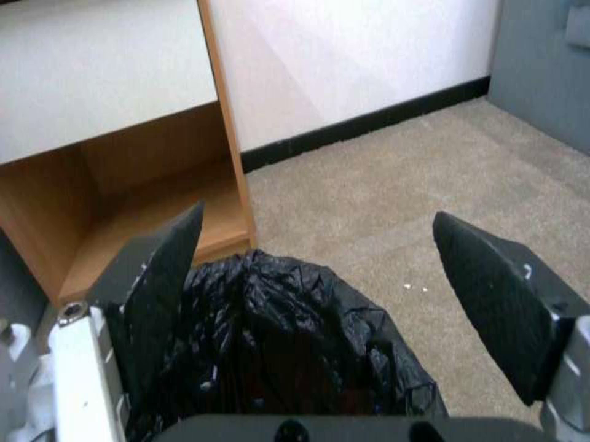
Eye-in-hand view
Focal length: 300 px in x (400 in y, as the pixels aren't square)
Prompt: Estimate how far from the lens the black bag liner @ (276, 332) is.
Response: 23.2 cm

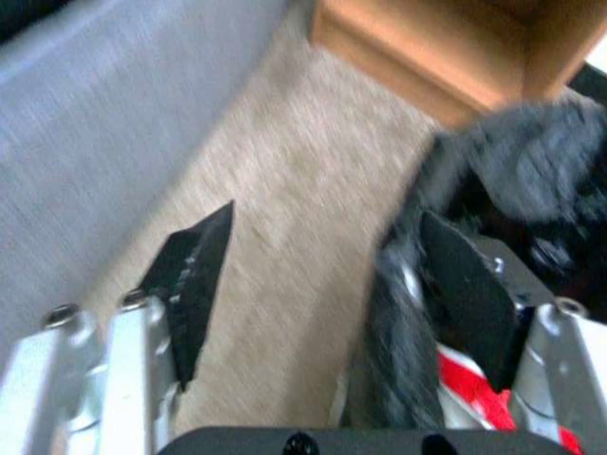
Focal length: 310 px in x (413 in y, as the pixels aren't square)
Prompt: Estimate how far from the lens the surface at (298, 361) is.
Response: 37.2 cm

